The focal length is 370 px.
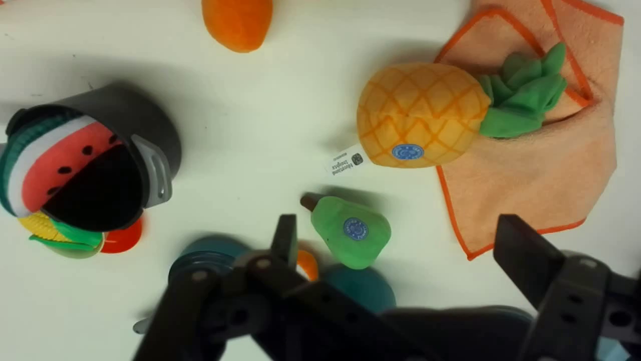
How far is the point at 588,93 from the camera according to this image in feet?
0.972

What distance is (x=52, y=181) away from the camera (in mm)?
291

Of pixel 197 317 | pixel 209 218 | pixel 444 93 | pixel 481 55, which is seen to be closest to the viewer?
pixel 197 317

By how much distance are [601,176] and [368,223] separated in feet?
0.709

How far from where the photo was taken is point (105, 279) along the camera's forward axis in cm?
47.0

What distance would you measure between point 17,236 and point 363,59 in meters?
0.456

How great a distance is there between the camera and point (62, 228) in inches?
14.26

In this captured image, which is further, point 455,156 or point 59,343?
point 59,343

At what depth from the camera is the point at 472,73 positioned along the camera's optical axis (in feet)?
1.009

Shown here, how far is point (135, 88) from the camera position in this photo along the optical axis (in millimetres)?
345

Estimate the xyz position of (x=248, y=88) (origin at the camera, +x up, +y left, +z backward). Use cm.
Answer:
(8.5, 6.7, -33.8)

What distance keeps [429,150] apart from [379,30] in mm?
113

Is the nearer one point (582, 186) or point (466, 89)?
point (466, 89)

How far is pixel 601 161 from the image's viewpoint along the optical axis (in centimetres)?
32.8

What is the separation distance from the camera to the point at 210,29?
281 mm

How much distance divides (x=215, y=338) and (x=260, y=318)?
1.5cm

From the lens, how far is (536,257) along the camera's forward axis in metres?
0.129

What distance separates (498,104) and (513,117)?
0.024m

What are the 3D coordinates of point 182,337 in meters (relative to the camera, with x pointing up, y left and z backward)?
(-0.036, 0.032, -0.085)

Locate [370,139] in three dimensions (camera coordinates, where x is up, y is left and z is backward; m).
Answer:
(0.032, -0.038, -0.283)

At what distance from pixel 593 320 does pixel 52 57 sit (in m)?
0.424

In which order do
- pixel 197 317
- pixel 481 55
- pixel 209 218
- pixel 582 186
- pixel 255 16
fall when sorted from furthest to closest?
pixel 209 218
pixel 582 186
pixel 481 55
pixel 255 16
pixel 197 317

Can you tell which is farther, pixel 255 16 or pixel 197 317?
pixel 255 16
